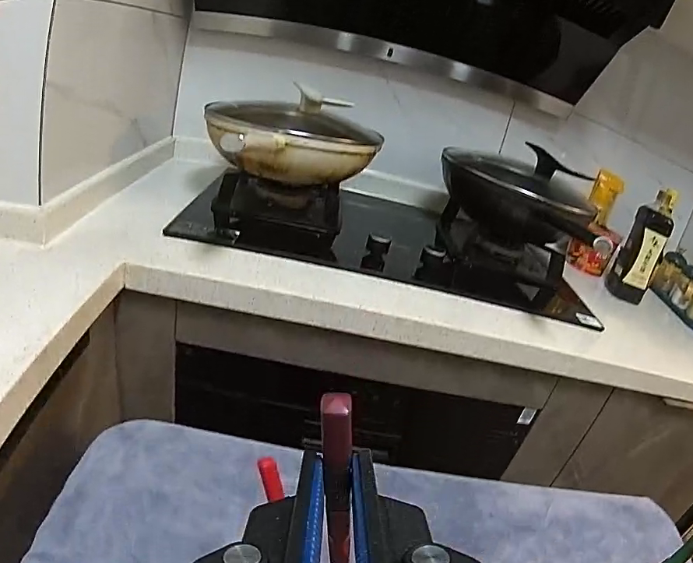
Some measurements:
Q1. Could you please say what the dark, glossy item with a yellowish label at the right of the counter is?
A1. A bottle of dark liquid

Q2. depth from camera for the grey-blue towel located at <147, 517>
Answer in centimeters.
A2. ~34.7 centimetres

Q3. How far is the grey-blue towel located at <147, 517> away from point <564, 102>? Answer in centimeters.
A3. ~112.5 centimetres

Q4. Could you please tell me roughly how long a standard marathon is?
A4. A standard marathon is about 42.2 kilometres long.

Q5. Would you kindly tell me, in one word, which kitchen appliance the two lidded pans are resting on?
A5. Stove

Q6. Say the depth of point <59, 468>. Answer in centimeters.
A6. ~47.9 centimetres

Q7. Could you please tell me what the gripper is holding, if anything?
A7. The gripper is holding a slim, dark reddish stick-like object upright between its jaws.

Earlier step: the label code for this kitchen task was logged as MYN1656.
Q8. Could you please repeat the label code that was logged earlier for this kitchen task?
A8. MYN1656

